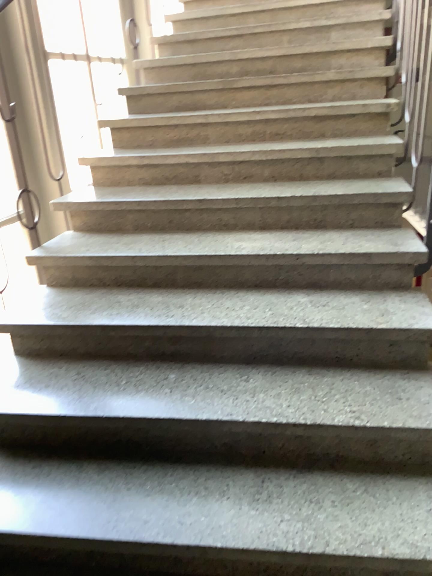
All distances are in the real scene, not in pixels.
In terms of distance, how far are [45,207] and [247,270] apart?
1.13 metres

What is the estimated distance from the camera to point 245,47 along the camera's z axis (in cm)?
297

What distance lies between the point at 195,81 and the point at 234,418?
6.79ft

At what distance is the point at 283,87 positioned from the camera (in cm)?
256

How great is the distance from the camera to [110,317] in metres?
1.68

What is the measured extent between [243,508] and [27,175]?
6.86 ft

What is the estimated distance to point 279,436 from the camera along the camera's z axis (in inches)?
55.0

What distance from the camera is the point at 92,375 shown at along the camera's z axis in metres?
1.51

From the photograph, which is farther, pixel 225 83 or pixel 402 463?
pixel 225 83

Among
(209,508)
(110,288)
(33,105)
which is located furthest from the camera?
(33,105)

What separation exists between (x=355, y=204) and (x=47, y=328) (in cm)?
128

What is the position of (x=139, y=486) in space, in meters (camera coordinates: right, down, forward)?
(-0.20, 0.54, 1.27)

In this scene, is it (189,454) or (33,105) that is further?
(33,105)

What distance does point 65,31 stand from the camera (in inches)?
119

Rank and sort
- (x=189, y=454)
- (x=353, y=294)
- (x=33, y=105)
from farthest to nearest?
(x=33, y=105), (x=353, y=294), (x=189, y=454)

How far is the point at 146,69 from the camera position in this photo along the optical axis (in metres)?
2.92

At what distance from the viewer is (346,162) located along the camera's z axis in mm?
2109

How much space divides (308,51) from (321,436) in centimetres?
230

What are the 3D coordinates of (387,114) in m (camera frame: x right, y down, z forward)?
(0.82, -0.80, 2.28)

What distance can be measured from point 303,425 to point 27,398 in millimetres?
876

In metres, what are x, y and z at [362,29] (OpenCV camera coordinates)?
(0.88, -1.50, 2.83)

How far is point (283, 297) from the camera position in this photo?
5.34 feet

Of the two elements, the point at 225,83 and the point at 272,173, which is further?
the point at 225,83
